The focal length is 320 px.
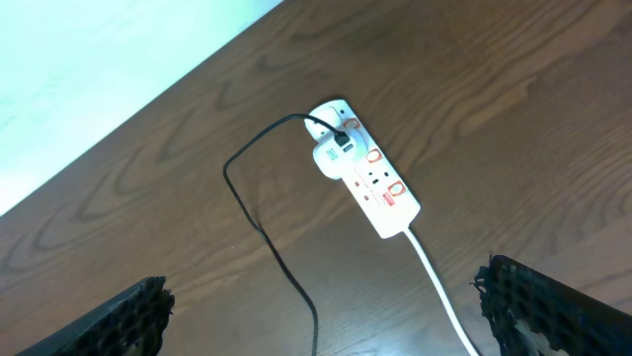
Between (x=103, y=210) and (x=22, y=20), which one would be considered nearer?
(x=22, y=20)

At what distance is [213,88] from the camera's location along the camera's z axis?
54.1 cm

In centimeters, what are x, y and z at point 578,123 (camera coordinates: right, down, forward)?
(32.9, -6.6, 39.4)

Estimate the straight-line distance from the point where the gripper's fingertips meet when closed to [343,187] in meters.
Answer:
0.369

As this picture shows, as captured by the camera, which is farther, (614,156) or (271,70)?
(271,70)

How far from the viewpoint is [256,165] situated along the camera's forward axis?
502mm

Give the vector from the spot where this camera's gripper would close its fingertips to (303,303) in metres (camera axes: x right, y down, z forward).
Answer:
(-0.013, 0.144, 0.358)

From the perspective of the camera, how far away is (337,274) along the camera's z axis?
17.57 inches

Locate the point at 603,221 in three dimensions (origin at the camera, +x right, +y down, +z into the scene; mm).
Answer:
(343, 53, 374)

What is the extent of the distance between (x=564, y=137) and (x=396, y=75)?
227 mm

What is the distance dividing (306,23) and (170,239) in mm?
415

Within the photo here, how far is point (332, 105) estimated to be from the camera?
45.7 centimetres

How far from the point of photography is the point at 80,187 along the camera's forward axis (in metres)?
0.586

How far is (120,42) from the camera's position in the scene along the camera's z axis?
44.7 cm

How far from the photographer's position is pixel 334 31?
499mm

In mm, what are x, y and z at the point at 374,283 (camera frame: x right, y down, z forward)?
(83, 144, 432)

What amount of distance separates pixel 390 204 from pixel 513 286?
0.342 meters

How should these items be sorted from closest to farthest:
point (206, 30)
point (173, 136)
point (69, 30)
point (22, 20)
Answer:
1. point (22, 20)
2. point (69, 30)
3. point (206, 30)
4. point (173, 136)

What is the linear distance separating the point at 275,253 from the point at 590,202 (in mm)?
408

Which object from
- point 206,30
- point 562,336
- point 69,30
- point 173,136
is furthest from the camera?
point 173,136

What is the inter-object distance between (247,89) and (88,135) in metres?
0.304

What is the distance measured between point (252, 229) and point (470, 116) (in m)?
0.350

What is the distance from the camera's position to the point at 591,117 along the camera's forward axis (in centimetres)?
39.1

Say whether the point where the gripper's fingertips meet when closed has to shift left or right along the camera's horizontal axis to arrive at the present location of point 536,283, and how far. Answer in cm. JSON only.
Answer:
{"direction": "right", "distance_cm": 5.0}

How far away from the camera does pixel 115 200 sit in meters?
0.562

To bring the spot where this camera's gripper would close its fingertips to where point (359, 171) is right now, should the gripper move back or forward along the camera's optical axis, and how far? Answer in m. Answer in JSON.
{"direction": "forward", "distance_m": 0.338}
